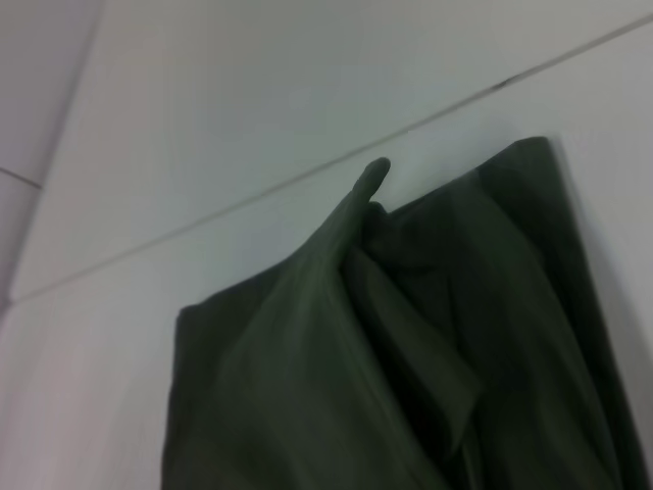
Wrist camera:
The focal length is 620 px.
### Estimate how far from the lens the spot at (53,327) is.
64.0 cm

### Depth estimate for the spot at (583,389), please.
24.3 cm

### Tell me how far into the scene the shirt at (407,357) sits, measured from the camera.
27.0 cm

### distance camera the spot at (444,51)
39.0 cm

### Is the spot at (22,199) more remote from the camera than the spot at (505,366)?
Yep

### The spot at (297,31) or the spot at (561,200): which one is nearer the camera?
The spot at (561,200)

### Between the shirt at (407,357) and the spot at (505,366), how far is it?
4.1 cm

